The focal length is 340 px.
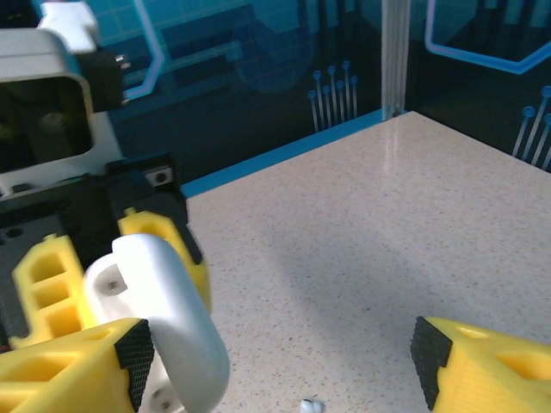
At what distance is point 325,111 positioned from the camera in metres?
0.81

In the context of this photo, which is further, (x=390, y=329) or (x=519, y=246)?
(x=519, y=246)

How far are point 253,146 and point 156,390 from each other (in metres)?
0.71

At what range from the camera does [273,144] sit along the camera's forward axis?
31.39 inches

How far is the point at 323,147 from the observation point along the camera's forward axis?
751mm

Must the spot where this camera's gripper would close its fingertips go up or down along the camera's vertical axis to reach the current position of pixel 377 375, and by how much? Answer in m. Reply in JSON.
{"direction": "down", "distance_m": 0.147}

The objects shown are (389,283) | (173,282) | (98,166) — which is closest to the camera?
(173,282)

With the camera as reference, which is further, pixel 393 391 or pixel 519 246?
pixel 519 246

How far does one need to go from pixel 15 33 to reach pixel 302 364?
0.39 m

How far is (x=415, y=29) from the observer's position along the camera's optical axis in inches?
28.16

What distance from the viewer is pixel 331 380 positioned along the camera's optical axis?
1.215 ft

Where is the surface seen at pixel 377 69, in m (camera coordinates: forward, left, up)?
(0.798, -0.240, 0.335)

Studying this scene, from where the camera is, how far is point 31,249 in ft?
0.41

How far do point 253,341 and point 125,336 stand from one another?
0.37m

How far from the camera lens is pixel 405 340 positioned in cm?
39.0

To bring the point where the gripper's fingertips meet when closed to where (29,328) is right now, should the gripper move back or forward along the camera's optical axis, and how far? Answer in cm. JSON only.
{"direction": "forward", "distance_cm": 1.8}

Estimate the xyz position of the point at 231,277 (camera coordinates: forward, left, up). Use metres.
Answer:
(0.511, 0.069, -0.102)

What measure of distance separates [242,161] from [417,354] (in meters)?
0.72

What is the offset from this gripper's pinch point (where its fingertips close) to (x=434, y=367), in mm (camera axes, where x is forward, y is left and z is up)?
(-12, -37, -4)

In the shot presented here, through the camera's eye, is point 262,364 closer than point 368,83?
Yes

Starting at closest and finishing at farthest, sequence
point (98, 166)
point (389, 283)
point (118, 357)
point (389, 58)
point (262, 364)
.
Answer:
point (118, 357)
point (98, 166)
point (262, 364)
point (389, 283)
point (389, 58)

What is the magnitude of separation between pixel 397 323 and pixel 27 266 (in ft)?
1.28

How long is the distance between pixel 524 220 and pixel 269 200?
0.41 metres

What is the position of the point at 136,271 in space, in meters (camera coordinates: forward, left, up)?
(0.101, 0.042, -0.018)

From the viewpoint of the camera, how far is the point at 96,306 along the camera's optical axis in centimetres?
10.9

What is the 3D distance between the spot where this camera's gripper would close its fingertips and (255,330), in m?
0.36

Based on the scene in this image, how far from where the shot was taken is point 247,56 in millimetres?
665
